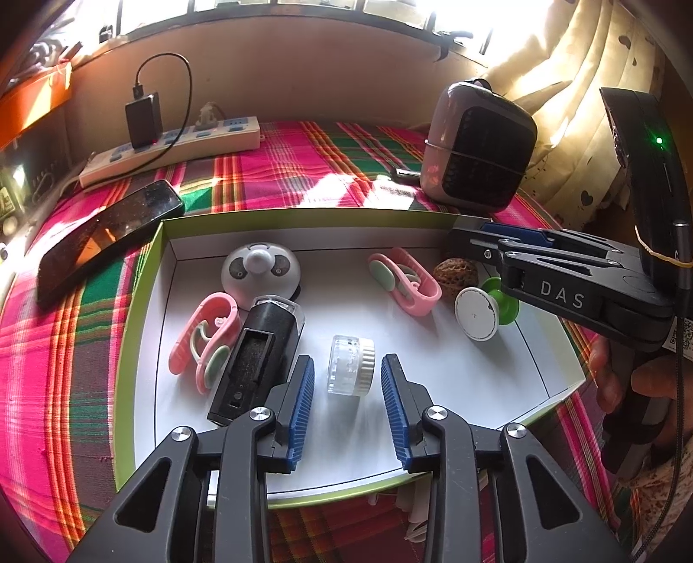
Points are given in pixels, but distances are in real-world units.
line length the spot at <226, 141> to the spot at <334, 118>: 233 millimetres
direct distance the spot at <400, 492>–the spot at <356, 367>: 58 millimetres
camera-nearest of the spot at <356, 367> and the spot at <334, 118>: the spot at <356, 367>
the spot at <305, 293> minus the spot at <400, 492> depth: 69 millimetres
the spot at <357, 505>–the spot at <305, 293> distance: 118 millimetres
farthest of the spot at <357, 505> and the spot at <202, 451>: the spot at <357, 505>
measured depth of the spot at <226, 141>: 251 millimetres
